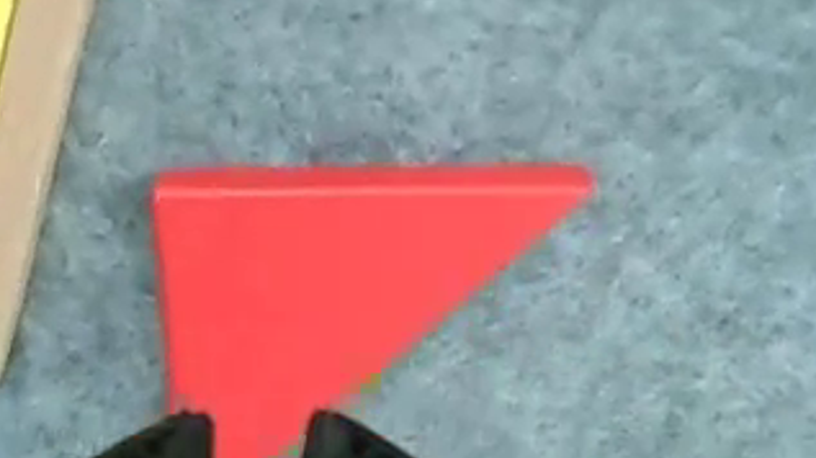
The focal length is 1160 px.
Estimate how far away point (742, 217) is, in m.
0.188
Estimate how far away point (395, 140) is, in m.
0.184
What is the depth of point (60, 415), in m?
0.210
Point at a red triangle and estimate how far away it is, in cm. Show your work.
Pixel: (305, 279)
Endpoints: (261, 167), (411, 344)
Size in pixels = √((411 − 261)² + (344 − 167)²) = 232 px
True size ≈ 3.8 cm
Depth = focal length × true size ÷ size in pixels = 1160 × 3.8 ÷ 232 = 19.0 cm
